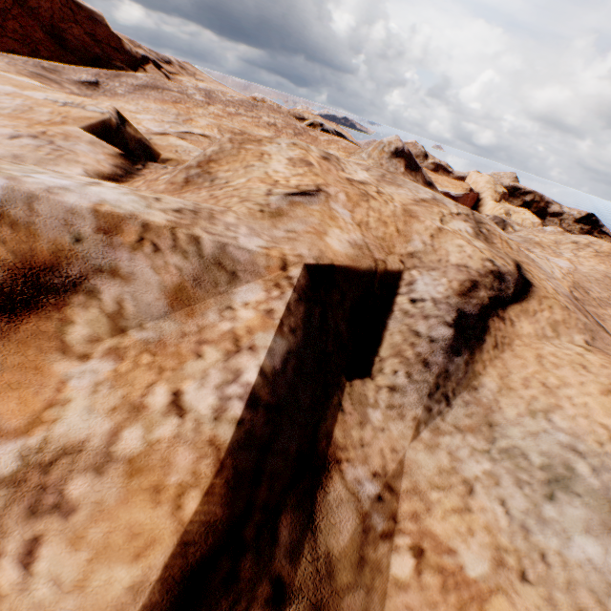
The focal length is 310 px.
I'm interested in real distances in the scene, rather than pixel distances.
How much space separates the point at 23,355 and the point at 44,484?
3.69ft

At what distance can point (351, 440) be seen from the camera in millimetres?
3627

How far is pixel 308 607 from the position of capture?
2.37 m

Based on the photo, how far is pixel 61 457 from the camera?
223 centimetres

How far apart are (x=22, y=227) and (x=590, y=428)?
7.06 metres

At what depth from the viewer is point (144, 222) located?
346 cm

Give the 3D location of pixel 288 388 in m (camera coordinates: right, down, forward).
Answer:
(-0.17, 0.84, 3.11)

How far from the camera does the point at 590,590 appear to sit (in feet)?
9.83

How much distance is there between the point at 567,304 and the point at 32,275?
8.13 m

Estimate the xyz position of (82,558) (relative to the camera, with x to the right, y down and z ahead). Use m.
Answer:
(-1.31, 1.49, 1.80)

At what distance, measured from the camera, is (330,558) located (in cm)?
266

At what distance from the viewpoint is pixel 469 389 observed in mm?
4574

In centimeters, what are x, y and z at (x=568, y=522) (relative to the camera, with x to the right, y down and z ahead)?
(294, 243, 342)

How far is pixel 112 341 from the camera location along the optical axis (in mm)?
2949

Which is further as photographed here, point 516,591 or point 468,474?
point 468,474

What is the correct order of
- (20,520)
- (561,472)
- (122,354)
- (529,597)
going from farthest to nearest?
1. (561,472)
2. (529,597)
3. (122,354)
4. (20,520)

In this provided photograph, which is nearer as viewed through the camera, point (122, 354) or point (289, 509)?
point (289, 509)

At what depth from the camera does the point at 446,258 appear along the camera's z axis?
5.74 m

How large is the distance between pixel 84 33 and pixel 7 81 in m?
26.1

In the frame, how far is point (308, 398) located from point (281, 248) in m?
1.96

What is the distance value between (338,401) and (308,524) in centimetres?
143

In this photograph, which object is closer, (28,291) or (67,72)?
(28,291)

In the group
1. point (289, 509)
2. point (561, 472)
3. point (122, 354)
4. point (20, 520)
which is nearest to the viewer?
point (20, 520)
